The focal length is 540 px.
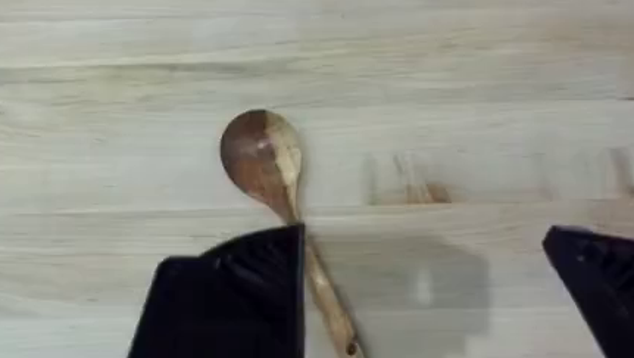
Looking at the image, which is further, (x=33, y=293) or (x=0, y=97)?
(x=0, y=97)

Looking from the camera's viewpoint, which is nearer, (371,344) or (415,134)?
(371,344)

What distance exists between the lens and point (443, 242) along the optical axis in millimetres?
470

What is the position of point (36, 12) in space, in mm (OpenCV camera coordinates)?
(-267, -158, 509)

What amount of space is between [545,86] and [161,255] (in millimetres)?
378

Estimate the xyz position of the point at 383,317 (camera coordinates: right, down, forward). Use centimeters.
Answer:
(5.7, 11.9, 45.9)

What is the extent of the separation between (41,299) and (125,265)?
0.256 feet

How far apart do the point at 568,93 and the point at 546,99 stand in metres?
0.021

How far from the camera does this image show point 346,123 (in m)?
0.490

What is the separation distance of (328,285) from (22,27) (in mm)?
375

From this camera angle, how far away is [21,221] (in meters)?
0.473

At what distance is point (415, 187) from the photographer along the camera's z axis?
0.479 meters

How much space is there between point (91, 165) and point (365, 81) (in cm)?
26.1

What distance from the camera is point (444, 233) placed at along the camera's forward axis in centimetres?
47.2

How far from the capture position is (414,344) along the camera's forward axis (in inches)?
17.90

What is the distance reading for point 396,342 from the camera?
455 millimetres

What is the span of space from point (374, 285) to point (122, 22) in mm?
337

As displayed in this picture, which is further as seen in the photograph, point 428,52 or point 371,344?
point 428,52

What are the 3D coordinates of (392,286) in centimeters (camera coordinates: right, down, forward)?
(6.5, 9.3, 46.3)

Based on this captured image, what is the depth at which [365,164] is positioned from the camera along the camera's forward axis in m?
0.483

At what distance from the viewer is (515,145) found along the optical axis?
486mm
